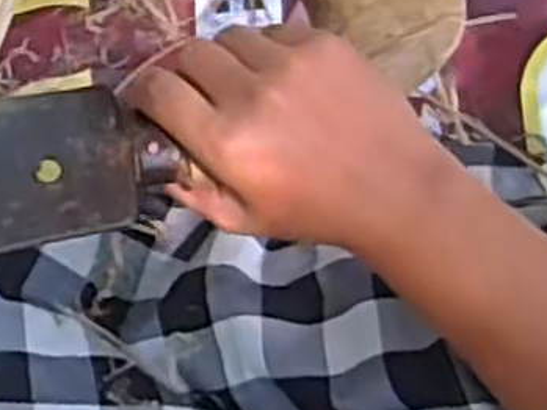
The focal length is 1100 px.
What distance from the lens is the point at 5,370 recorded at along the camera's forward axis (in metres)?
0.498

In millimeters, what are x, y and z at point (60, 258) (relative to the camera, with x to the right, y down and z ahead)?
(-109, 27, 557)

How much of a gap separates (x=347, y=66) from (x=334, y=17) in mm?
45

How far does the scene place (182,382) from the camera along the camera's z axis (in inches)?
21.05

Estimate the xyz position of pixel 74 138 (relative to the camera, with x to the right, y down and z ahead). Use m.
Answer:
(-0.083, -0.028, 0.455)

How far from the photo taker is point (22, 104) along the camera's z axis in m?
0.462

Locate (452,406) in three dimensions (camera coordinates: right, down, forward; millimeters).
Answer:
(72, 81, 460)

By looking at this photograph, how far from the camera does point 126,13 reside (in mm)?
675

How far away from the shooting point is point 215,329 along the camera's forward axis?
528mm

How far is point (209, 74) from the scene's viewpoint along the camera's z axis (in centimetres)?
43.9

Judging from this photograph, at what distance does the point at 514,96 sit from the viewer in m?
0.668

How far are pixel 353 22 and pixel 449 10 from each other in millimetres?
46

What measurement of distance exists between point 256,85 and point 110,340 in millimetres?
183

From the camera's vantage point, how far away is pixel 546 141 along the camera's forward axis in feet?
2.145

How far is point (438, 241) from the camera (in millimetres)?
419
